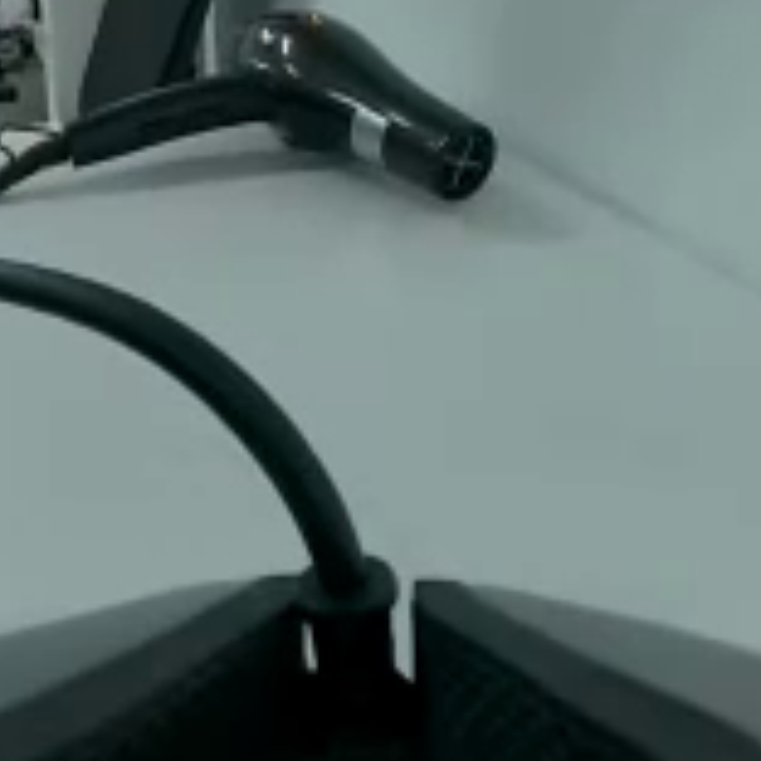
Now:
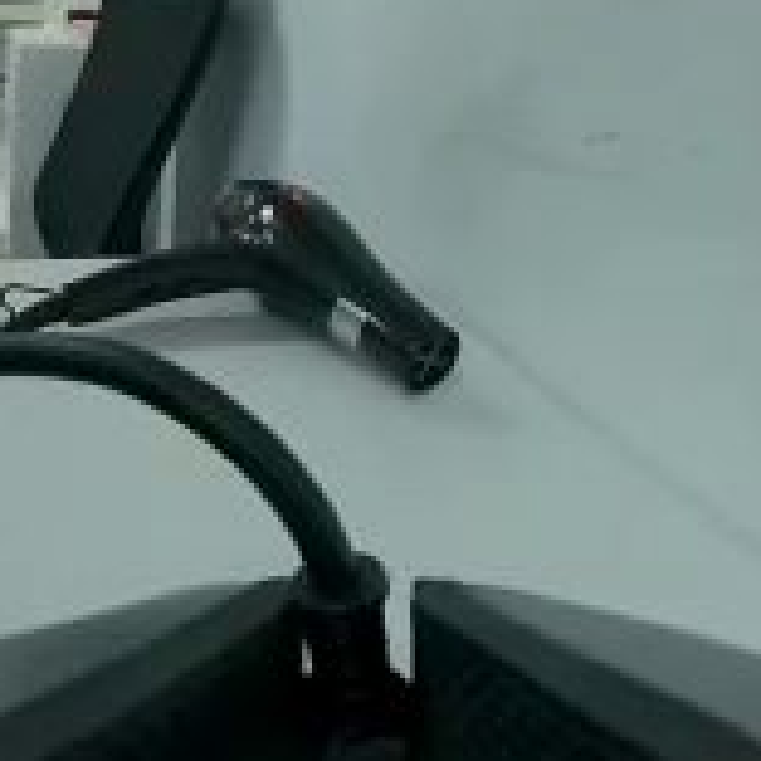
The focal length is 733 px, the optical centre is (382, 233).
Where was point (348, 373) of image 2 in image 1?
[376, 196]
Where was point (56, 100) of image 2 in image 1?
[89, 11]
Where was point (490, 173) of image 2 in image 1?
out of view
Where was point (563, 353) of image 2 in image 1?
[615, 154]
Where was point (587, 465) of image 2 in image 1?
[648, 263]
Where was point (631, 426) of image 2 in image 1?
[697, 221]
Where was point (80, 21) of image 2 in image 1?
out of view
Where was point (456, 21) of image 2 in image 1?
out of view
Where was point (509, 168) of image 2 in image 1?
out of view
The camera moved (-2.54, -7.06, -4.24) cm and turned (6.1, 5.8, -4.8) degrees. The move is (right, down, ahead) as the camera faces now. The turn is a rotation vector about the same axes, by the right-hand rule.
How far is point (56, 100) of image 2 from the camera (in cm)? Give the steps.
In image 1: (89, 11)
Lens distortion: too large to triangulate
Depth ~ 130.8 cm
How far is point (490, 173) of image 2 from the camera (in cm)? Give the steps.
In image 1: out of view, so can't triangulate
Depth ~ 54.6 cm
